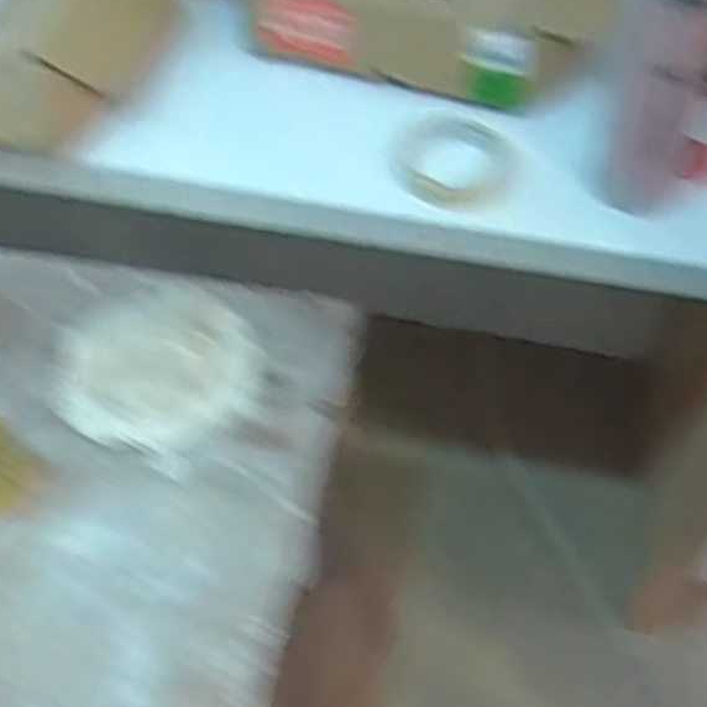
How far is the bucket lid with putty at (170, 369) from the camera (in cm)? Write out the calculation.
Opposite edges: (52, 373), (265, 373)
Real span ≈ 20.4 cm
Apparent span = 265 − 52 = 213 px
Focal length ≈ 920 px
Depth = focal length × real span / apparent span = 920 × 20.4 / 213 = 88.1 cm
